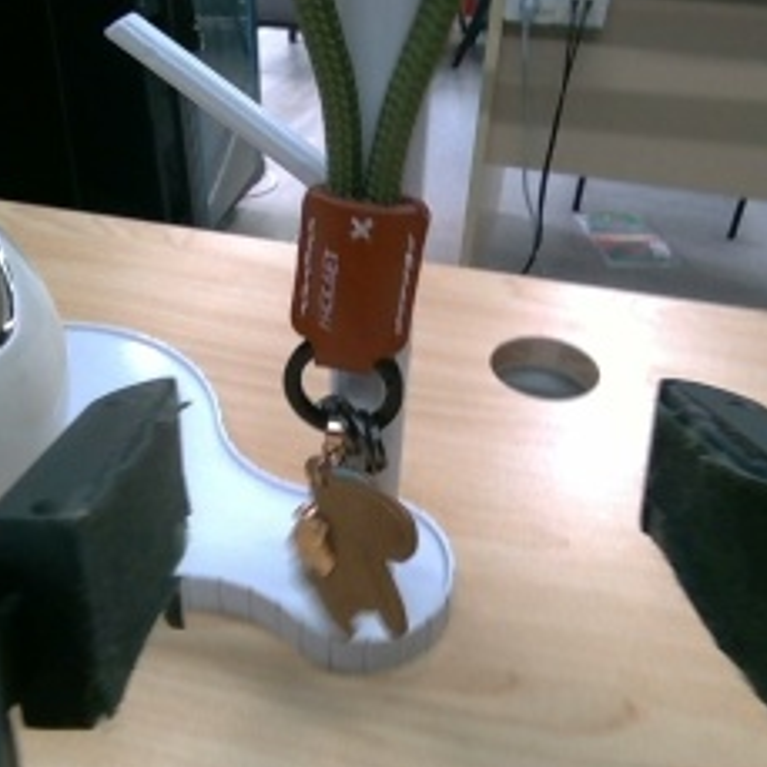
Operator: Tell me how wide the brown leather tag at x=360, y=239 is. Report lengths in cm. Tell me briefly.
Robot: Measured across, the brown leather tag at x=360, y=239 comes to 2.4cm.
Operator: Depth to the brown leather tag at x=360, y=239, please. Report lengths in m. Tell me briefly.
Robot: Relative to the camera, the brown leather tag at x=360, y=239 sits at a depth of 0.137m.
